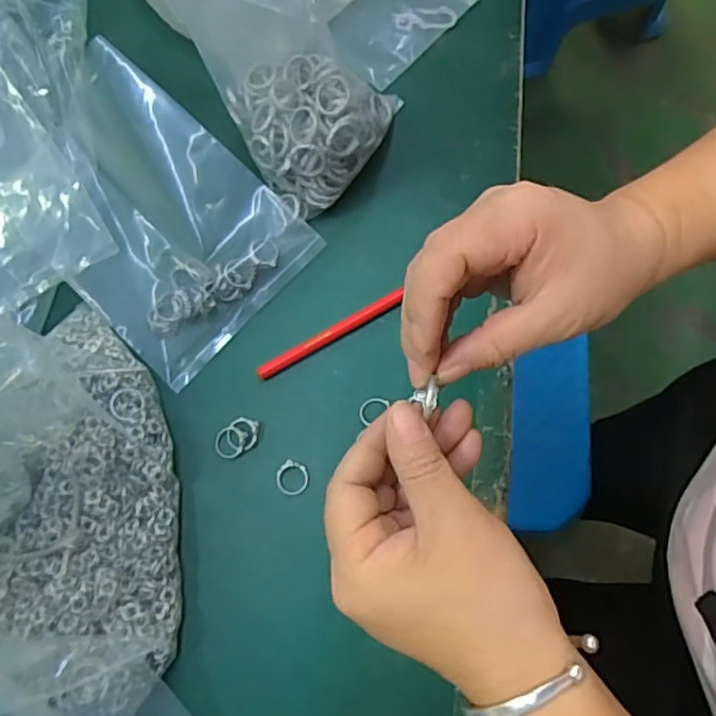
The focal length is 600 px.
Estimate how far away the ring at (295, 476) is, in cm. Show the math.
Endpoints: (291, 459), (291, 496)
Physical span ≈ 2.5 cm
Span in the image = 496 - 459 = 37 px
Depth = focal length × physical span / span in the image = 600 × 2.5 / 37 = 40.5 cm
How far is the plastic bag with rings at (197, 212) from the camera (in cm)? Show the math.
Endpoints: (87, 46), (307, 264)
Physical span ≈ 21.4 cm
Span in the image = √((307 - 87)² + (264 - 46)²) = 310 px
Depth = focal length × physical span / span in the image = 600 × 21.4 / 310 = 41.4 cm
